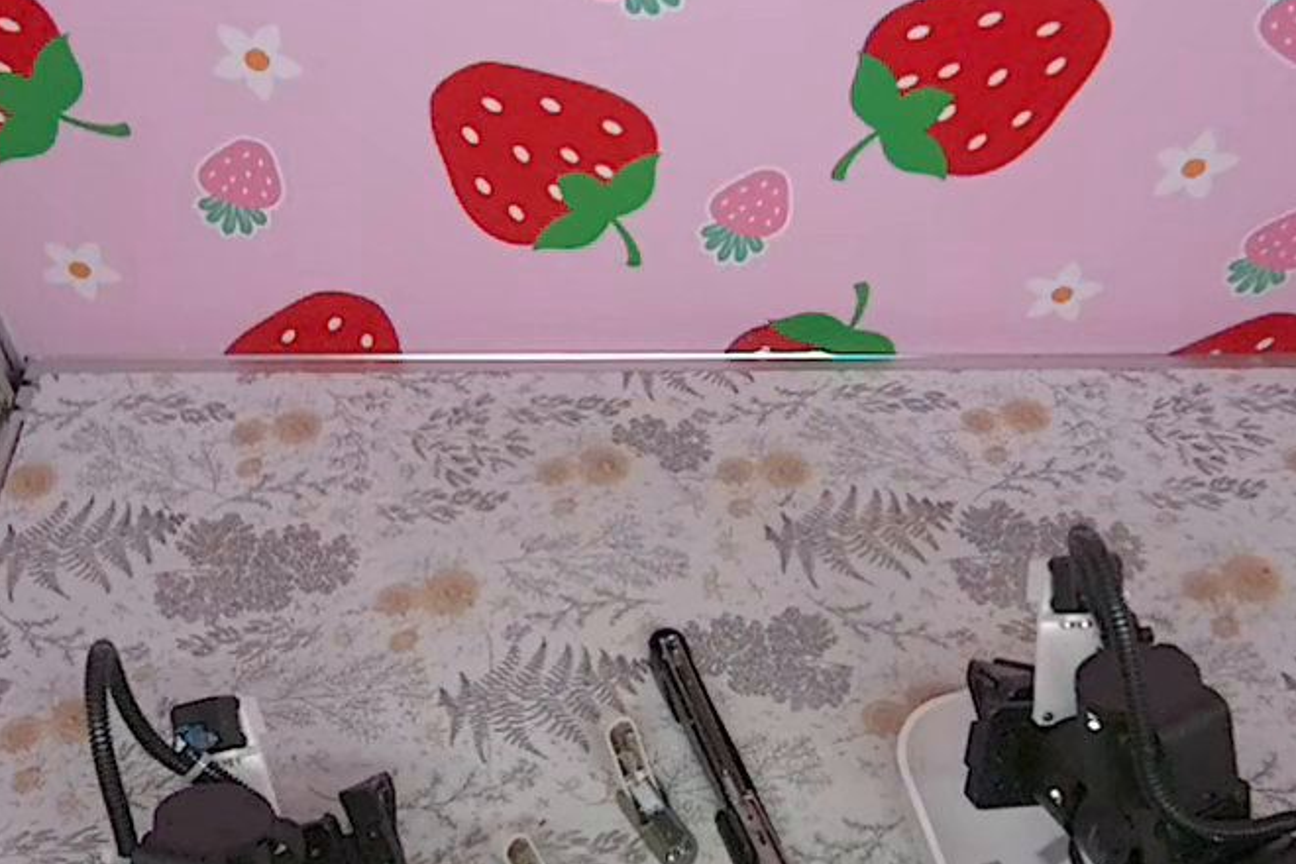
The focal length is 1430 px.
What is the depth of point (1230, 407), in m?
1.214
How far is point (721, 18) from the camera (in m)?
1.031
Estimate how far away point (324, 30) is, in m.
1.034
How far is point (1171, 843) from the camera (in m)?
0.659
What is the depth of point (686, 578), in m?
1.103
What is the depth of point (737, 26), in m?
1.029
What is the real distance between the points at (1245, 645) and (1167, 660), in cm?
43.5
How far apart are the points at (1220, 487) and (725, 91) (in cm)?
51.1
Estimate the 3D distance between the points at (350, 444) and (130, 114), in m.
0.305
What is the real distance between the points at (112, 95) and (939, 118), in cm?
62.7
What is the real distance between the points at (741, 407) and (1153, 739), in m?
0.616
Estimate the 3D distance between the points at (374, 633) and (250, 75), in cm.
42.6
